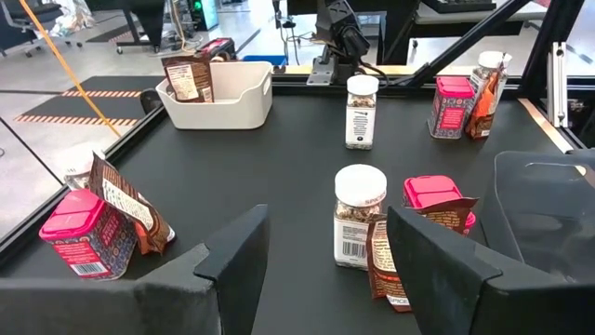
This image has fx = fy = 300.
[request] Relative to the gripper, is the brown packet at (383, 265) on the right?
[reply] yes
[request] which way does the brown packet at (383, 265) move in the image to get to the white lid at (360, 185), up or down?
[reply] up
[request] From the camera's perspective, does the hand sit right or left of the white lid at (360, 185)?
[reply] left
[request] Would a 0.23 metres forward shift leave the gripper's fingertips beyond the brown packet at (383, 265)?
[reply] yes
